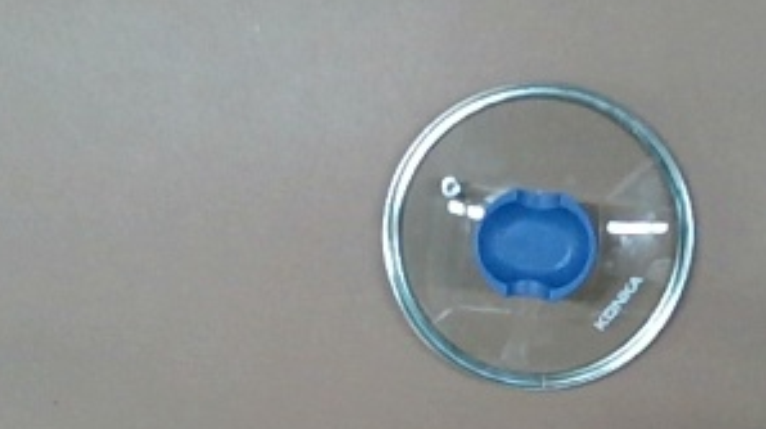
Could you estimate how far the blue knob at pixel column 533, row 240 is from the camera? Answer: About 50.9cm.
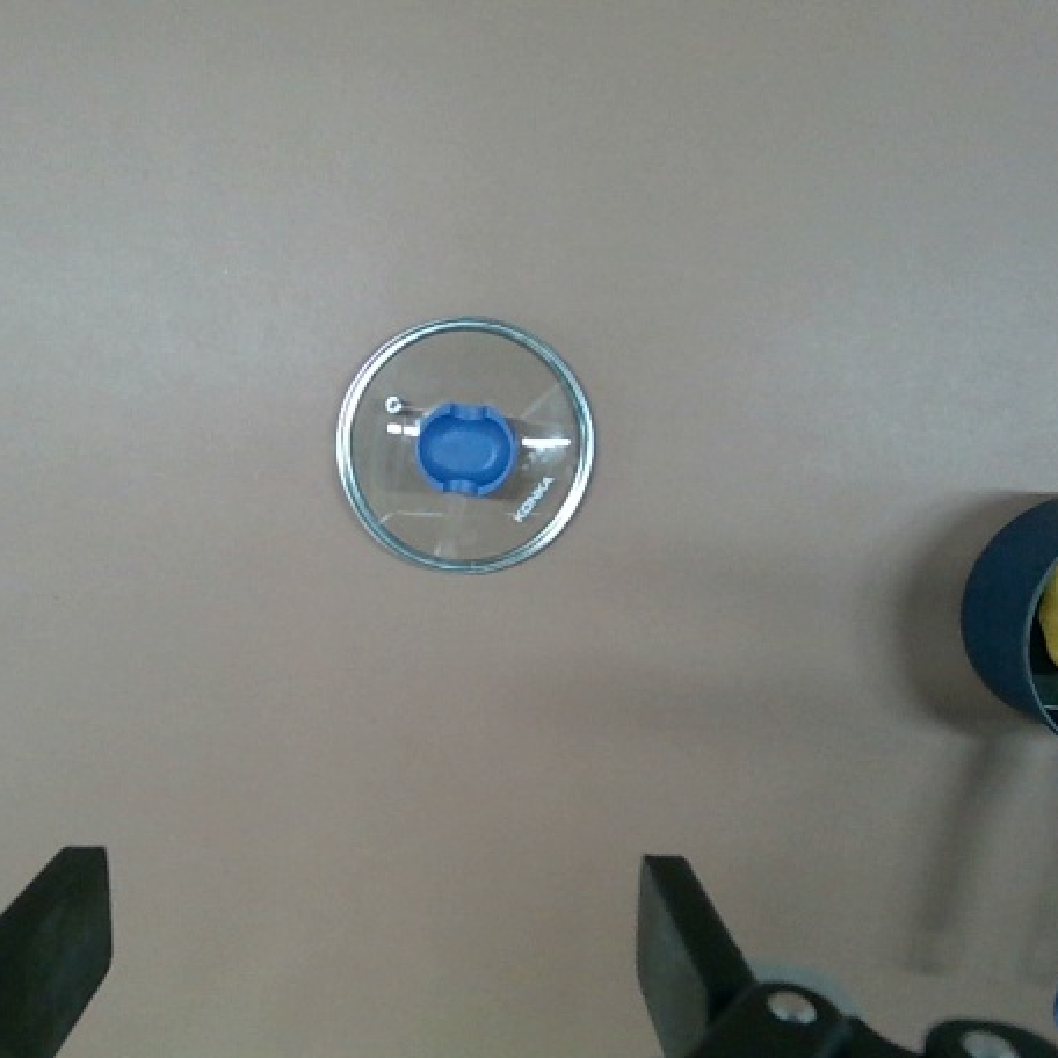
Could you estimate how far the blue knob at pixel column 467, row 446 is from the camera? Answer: About 55.9cm.
